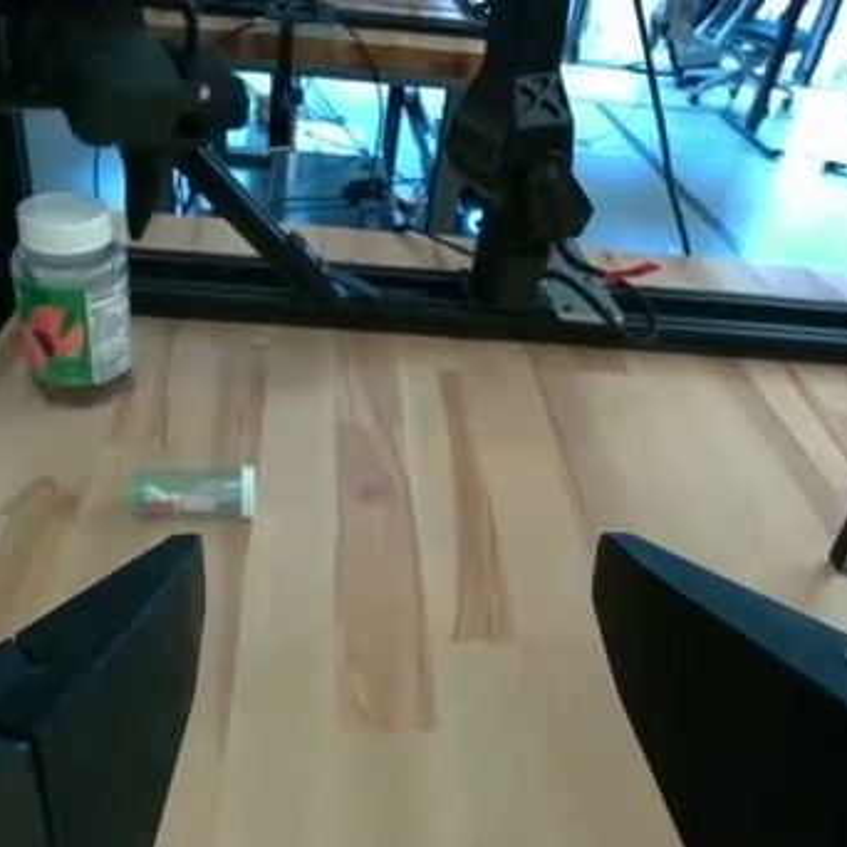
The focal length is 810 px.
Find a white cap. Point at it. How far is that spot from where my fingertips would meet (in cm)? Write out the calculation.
Where the fingertips would meet: pixel (422, 574), depth ≈ 10.9 cm
White cap: pixel (65, 221), depth ≈ 43.1 cm
Forward = object depth − fingertip depth = 43.1 − 10.9 = 32.2 cm
Right of the fingertips ≈ -16.1 cm
Down from the fingertips ≈ -13.5 cm
Straight-line distance = √(forward² + right² + down²) = √(32.2² + (-16.1)² + (-13.5)²) = 38.4 cm
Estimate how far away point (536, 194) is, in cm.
52.7
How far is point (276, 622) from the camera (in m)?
0.37
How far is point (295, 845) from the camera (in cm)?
29.0
